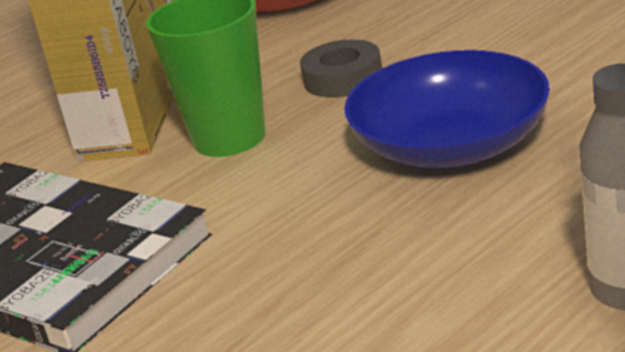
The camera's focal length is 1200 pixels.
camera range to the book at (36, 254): 74.7 cm
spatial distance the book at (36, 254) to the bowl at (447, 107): 30.1 cm
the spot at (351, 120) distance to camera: 79.4 cm
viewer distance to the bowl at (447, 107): 85.2 cm
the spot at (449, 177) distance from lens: 78.0 cm
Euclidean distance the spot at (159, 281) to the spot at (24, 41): 45.1 cm
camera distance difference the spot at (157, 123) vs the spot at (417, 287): 21.5 cm
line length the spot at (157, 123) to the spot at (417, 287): 29.6 cm
